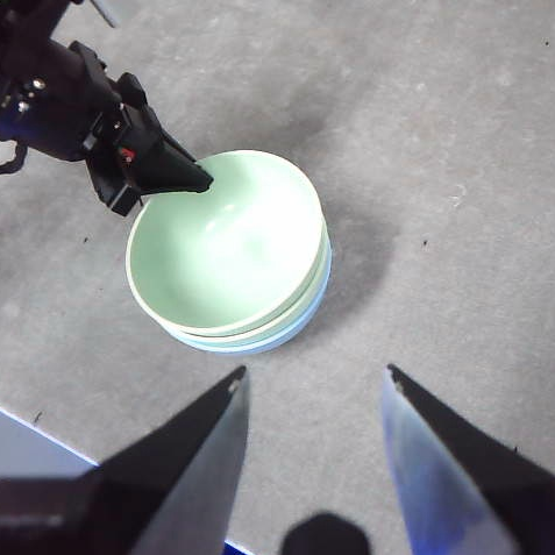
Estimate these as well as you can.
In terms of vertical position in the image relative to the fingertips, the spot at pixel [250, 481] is further down.
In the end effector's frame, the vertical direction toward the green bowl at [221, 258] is down.
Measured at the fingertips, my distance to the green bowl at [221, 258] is 28.5 centimetres.
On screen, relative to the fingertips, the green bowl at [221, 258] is higher.
